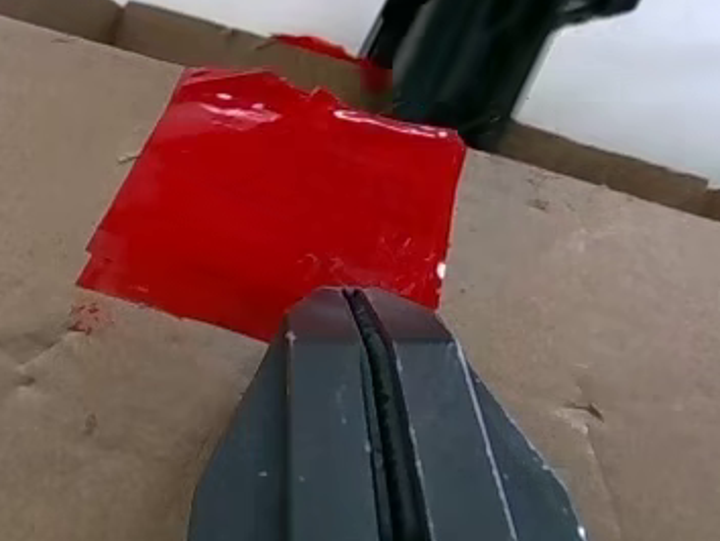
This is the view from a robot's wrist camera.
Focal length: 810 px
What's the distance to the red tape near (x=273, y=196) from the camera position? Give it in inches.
5 inches, roughly.

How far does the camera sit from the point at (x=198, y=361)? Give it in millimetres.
99 millimetres.

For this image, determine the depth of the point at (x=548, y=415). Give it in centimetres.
11 centimetres, roughly.

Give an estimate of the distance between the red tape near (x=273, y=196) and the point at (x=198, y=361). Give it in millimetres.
Straight line: 30 millimetres.

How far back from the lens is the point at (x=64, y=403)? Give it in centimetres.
Roughly 9 centimetres.

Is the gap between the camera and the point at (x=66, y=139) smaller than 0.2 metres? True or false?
true

